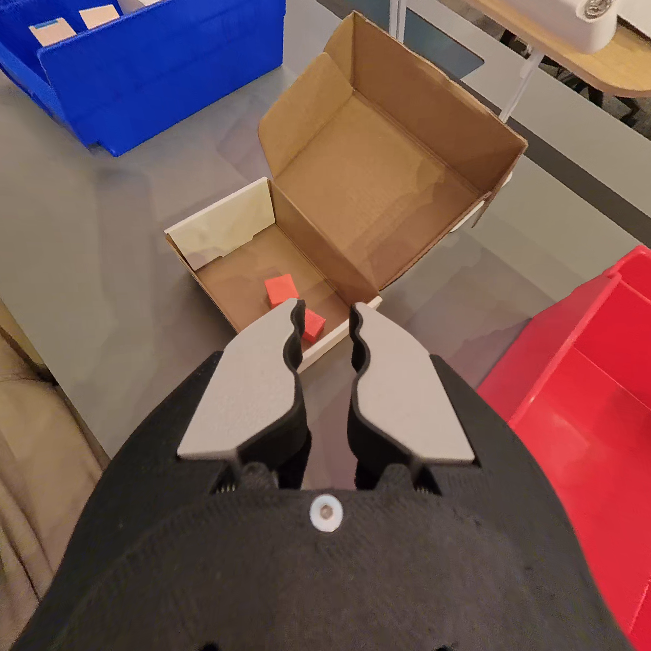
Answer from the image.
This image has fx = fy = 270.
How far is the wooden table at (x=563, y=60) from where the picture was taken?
Somewhere near 0.182 m.
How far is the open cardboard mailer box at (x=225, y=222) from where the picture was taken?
Somewhere near 0.253 m.
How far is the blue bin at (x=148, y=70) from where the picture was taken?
Somewhere near 0.272 m.
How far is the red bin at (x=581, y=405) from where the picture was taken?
Somewhere near 0.259 m.
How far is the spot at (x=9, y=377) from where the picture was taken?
Somewhere near 0.253 m.
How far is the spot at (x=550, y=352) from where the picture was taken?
Somewhere near 0.175 m.
